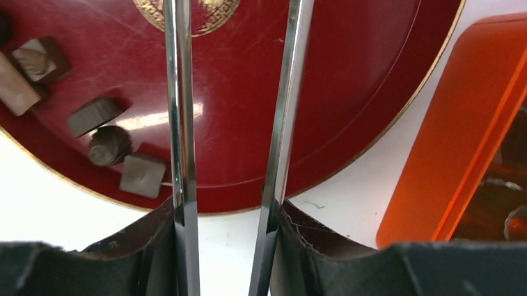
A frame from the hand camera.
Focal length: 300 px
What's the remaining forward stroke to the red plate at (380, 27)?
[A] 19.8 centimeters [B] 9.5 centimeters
[B] 9.5 centimeters
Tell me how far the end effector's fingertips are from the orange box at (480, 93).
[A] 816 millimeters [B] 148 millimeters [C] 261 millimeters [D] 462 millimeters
[B] 148 millimeters
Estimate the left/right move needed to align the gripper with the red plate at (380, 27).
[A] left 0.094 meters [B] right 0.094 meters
[B] right 0.094 meters
